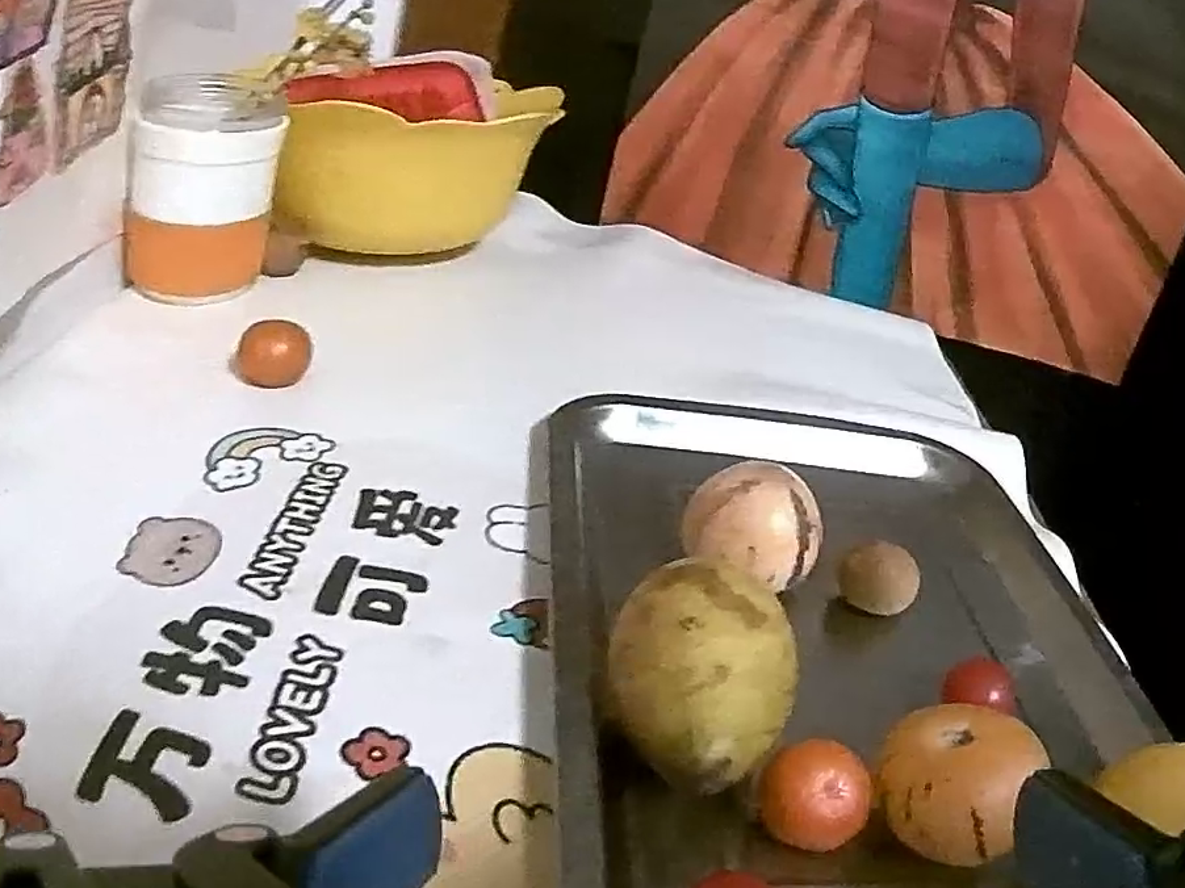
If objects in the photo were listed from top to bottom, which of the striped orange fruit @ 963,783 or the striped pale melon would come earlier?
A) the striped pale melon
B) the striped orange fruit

A

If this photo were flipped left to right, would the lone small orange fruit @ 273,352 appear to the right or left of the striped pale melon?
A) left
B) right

B

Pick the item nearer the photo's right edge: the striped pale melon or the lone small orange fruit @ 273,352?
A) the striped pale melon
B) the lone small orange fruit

A

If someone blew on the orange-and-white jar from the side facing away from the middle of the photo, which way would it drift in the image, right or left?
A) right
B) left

A

